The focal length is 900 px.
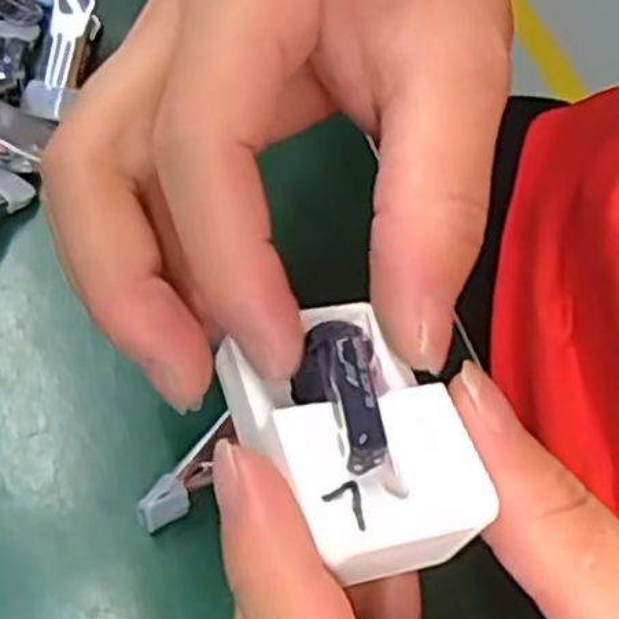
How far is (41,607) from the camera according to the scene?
254 mm

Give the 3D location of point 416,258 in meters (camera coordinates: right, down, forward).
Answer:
(0.020, -0.010, 0.173)

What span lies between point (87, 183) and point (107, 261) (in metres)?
0.01

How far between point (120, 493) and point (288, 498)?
12.4 cm

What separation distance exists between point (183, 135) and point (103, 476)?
0.14 m

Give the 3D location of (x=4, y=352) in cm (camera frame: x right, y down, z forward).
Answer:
(-9.6, 1.3, 27.7)

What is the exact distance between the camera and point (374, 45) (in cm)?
18.2

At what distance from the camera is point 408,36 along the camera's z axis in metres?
0.18

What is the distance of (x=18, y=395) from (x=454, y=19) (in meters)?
0.17

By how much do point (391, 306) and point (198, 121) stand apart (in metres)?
0.05

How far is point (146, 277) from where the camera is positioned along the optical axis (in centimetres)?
16.6

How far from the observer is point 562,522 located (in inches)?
6.52

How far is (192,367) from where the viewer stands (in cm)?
16.9

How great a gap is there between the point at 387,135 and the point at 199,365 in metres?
0.06

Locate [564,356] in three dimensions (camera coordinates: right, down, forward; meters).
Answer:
(0.106, 0.017, 0.401)

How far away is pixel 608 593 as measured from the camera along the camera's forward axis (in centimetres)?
16.4

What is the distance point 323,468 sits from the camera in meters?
0.16

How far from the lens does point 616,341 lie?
1.212 feet
